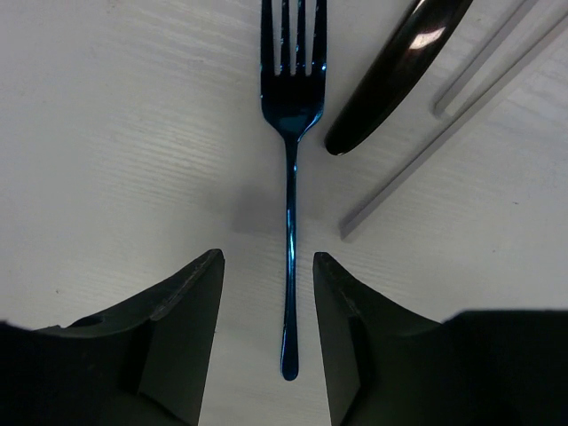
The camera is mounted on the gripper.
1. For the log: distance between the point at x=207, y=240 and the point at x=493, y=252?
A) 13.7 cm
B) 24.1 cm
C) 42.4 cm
A)
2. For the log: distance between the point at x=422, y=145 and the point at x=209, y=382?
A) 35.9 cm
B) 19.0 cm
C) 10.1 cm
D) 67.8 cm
B)
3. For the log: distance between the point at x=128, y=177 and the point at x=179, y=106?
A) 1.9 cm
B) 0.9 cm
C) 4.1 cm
C)
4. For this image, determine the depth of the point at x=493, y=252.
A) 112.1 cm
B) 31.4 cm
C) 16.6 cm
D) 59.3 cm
C)
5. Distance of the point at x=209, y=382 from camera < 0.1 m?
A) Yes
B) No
B)
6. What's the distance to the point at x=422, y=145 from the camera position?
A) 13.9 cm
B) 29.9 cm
A)
